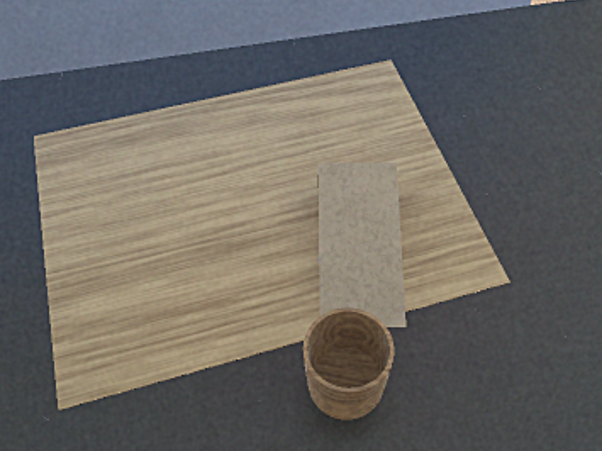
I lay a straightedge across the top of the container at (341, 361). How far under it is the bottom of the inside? 0.046 m
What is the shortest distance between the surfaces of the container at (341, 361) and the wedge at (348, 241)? 0.014 m
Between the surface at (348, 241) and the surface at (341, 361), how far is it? 0.086 m
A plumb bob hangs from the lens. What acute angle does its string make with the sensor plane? 55°
